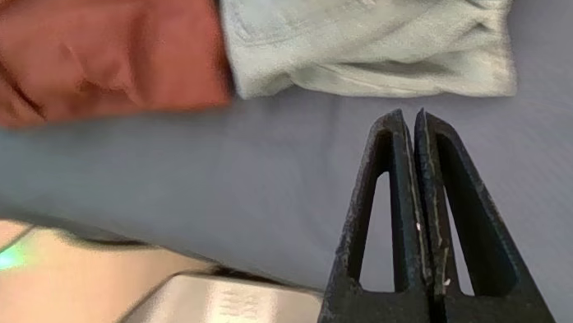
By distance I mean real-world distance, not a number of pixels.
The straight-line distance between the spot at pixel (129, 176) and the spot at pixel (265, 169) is 0.16 meters.
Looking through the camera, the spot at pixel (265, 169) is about 0.47 meters away.
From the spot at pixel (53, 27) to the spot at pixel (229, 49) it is 0.17 meters.
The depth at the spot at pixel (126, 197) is 0.55 meters.
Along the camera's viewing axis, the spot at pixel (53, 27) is 0.49 meters out.
